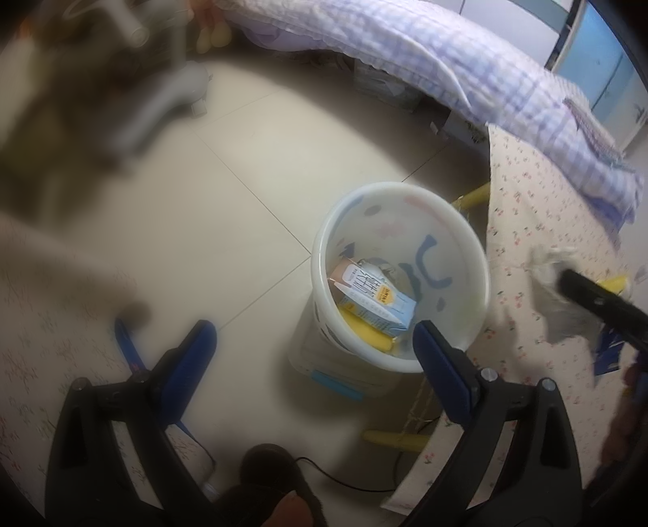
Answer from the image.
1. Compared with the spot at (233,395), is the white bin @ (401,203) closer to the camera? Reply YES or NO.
YES
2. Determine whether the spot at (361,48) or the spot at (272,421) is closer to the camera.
The spot at (272,421)
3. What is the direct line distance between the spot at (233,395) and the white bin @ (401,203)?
0.448 m
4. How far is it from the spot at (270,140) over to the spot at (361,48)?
0.391 m
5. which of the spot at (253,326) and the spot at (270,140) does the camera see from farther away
The spot at (270,140)
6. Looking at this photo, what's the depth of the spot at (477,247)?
0.229 m
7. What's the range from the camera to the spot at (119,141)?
0.537 m
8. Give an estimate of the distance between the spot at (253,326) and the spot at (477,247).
0.415 m
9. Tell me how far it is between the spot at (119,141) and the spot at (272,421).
0.867 m
